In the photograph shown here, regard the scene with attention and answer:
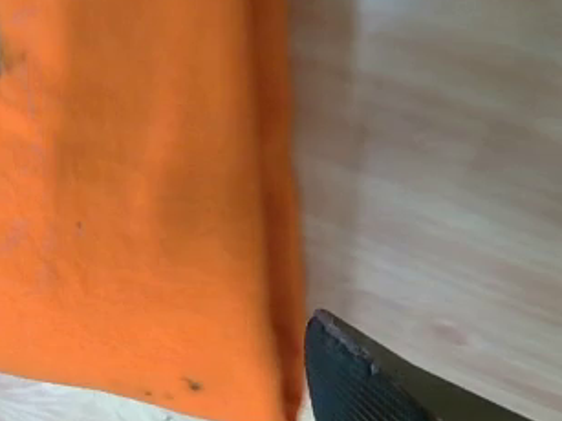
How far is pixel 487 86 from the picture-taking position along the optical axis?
0.172 m

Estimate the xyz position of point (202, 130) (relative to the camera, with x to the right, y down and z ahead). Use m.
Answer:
(-0.019, -0.019, 0.171)

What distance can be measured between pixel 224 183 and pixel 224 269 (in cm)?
2.4

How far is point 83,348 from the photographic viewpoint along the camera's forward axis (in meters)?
0.206

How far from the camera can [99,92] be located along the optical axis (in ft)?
0.565

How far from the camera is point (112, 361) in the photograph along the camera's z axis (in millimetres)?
205

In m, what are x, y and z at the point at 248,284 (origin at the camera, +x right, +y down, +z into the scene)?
(-0.009, 0.019, 0.186)

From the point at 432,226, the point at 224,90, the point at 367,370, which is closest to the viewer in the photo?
the point at 367,370

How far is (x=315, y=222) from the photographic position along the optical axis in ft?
0.658

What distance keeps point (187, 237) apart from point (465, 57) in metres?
0.078

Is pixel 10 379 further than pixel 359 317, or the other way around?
pixel 10 379

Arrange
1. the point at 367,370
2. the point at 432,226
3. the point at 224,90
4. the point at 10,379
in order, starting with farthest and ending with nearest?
the point at 10,379 > the point at 432,226 > the point at 224,90 > the point at 367,370

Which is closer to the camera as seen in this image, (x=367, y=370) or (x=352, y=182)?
(x=367, y=370)

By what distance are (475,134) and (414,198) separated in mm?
22

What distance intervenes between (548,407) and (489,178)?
0.066 metres

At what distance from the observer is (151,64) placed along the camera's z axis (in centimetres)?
16.7

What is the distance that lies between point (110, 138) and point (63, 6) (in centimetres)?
3.4

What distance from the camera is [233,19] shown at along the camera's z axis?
0.524 feet

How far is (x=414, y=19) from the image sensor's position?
0.560 feet

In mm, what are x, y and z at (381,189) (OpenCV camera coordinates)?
(25, -5, 190)

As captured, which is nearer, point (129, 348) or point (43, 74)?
point (43, 74)

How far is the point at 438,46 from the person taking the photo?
172mm
